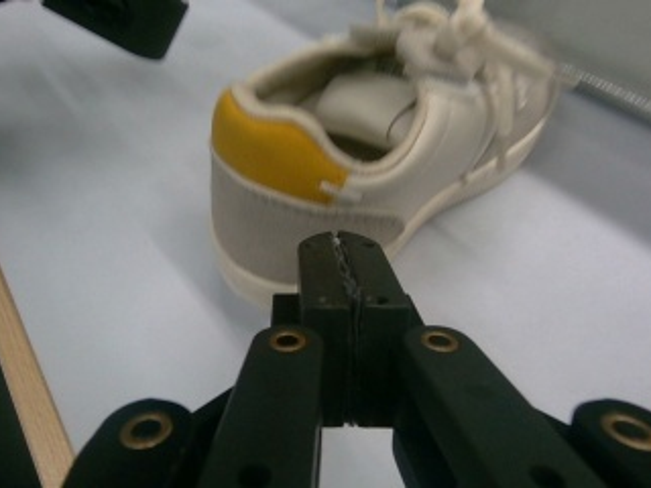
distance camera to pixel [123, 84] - 24.2 centimetres
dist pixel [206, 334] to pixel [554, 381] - 11.2 centimetres
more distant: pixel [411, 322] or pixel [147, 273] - Pixel [147, 273]
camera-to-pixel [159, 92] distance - 23.7 centimetres
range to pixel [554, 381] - 13.9 centimetres
